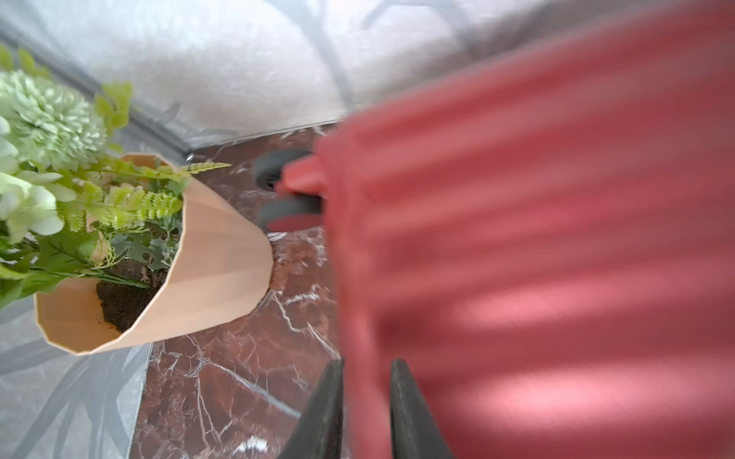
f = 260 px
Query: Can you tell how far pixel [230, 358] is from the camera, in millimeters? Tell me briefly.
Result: Measured from the camera, pixel [230, 358] is 393 millimeters away.
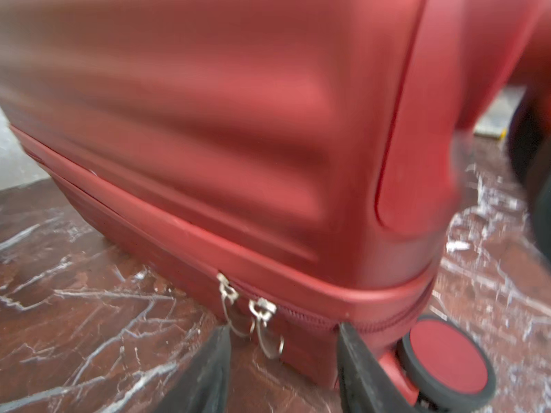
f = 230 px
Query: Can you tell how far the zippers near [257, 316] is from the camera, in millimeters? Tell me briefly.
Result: Measured from the camera, the zippers near [257, 316] is 124 millimeters away.
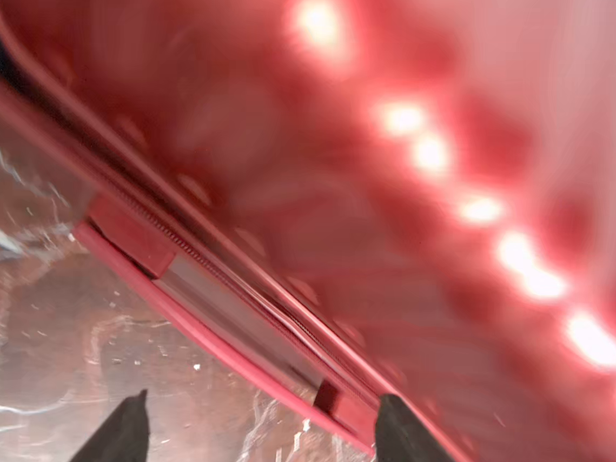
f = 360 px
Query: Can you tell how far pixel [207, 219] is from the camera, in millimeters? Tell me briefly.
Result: Measured from the camera, pixel [207, 219] is 149 millimeters away.
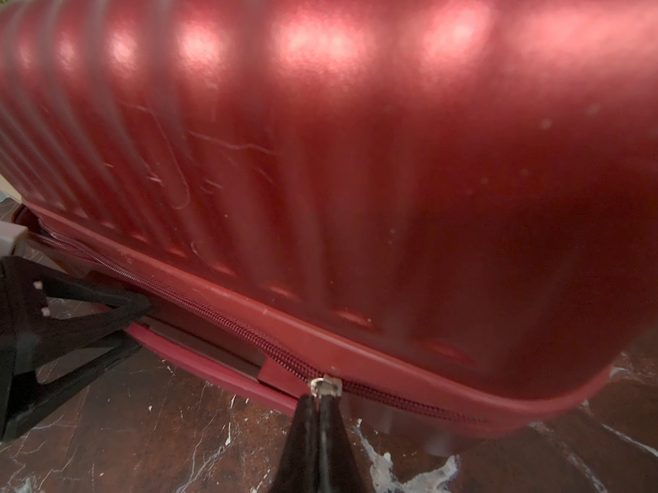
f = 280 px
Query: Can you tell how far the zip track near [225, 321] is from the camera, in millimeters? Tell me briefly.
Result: Measured from the camera, the zip track near [225, 321] is 118 millimeters away.
